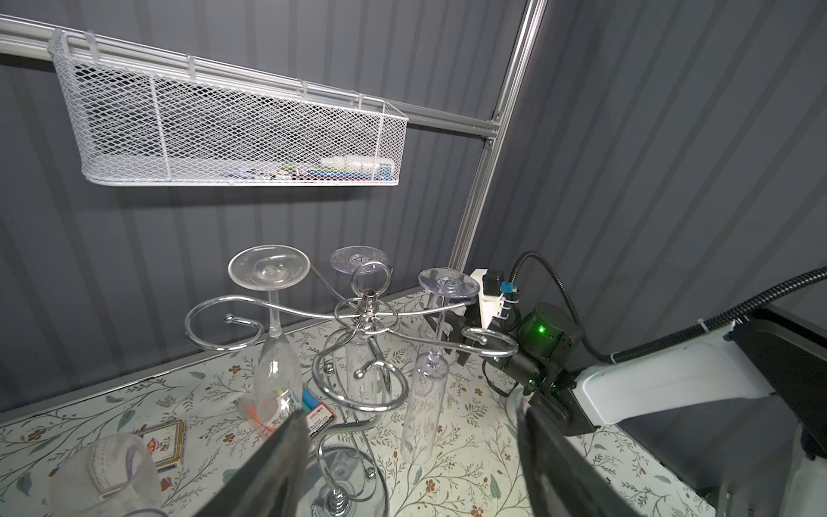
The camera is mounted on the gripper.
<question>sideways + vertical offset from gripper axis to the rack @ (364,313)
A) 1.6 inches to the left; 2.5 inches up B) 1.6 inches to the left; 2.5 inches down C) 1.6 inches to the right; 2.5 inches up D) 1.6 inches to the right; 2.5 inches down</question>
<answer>B)</answer>
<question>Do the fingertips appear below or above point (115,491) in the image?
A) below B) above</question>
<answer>B)</answer>
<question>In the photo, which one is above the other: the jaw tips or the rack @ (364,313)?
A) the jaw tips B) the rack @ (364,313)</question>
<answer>B)</answer>
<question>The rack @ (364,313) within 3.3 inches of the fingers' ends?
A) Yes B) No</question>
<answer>B)</answer>
